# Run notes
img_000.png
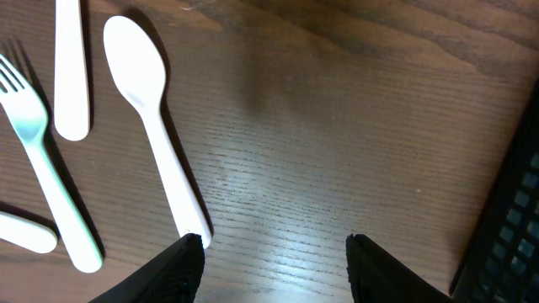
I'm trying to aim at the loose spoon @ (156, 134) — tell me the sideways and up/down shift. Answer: 7.5 cm left, 0.4 cm up
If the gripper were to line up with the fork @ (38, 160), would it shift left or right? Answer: left
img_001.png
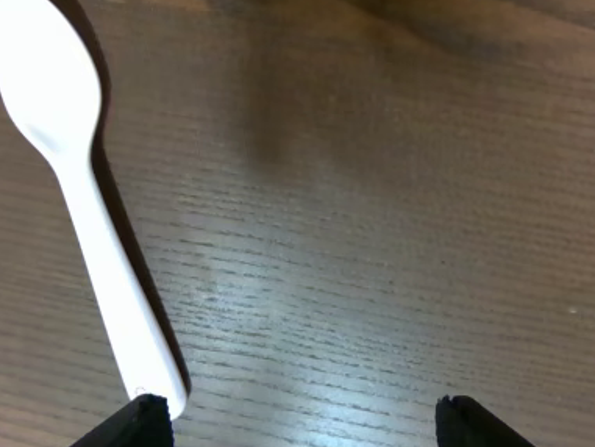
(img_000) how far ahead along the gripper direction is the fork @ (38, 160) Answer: 9.0 cm
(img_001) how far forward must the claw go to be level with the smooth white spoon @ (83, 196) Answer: 9.5 cm
